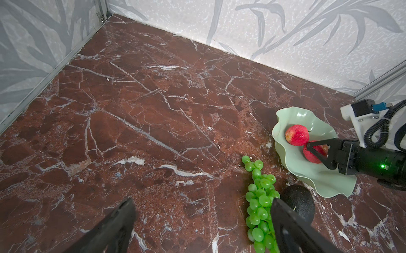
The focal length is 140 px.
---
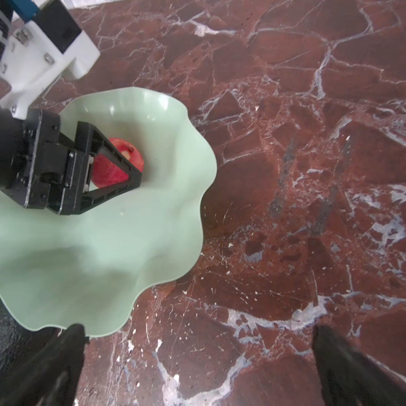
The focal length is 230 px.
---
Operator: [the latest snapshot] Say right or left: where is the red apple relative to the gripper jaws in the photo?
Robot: left
